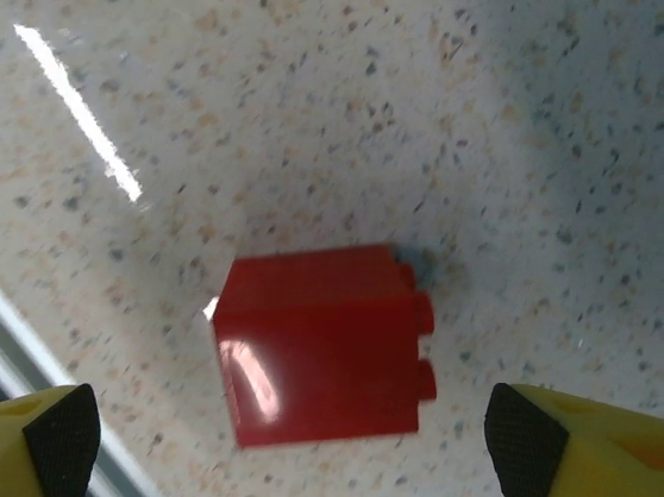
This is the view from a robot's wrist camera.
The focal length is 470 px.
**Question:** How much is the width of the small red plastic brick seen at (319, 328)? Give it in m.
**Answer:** 0.038 m

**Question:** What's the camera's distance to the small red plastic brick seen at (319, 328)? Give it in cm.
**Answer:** 8.9 cm

